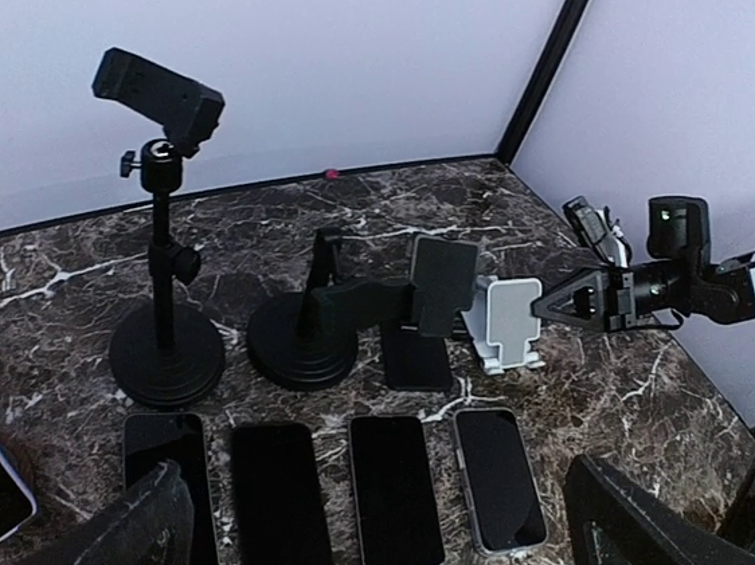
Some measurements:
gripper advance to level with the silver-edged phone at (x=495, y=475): 8.0 in.
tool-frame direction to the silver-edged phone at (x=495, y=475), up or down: Down.
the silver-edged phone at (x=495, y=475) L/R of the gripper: Right.
